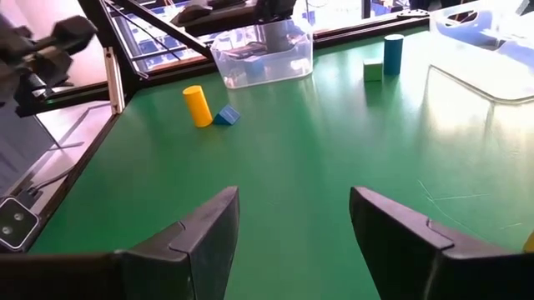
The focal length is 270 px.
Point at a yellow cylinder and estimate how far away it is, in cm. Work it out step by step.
Pixel: (193, 92)
Opposite edges: (191, 87), (204, 126)
Span in the image = √((204 - 191)² + (126 - 87)²) = 41 px
Actual span ≈ 6.6 cm
Depth = focal length × actual span / span in the image = 270 × 6.6 / 41 = 43.5 cm
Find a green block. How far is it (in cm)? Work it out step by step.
Pixel: (371, 63)
Opposite edges: (372, 59), (372, 80)
Span in the image = 80 - 59 = 21 px
Actual span ≈ 3.5 cm
Depth = focal length × actual span / span in the image = 270 × 3.5 / 21 = 45.0 cm
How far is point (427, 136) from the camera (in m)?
0.337
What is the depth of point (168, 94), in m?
0.605
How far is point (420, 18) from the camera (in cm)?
67.4
